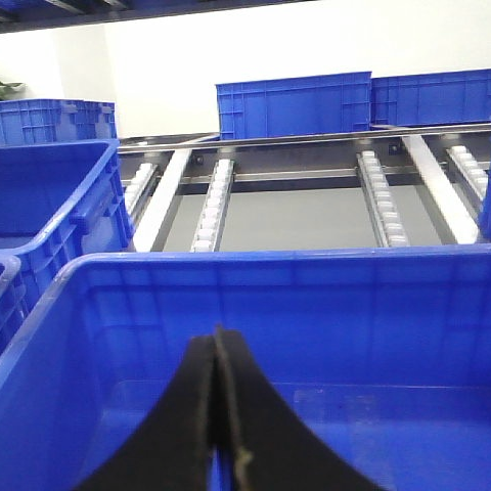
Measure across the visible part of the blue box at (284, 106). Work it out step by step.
Real size ≈ 39.9 cm
Edge pixels: (219, 112), (369, 100)
Size in the image = √((369 - 219)² + (112 - 100)²) = 150 px
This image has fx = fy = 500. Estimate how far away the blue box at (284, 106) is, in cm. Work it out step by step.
Depth = focal length · real size / size in the image = 500 · 39.9 / 150 = 133.0 cm
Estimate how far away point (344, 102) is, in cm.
134.0
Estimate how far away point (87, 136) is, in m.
1.69
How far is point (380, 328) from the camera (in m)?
0.47
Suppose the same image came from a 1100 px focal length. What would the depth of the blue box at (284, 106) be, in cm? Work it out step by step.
Depth = focal length · real size / size in the image = 1100 · 39.9 / 150 = 292.6 cm
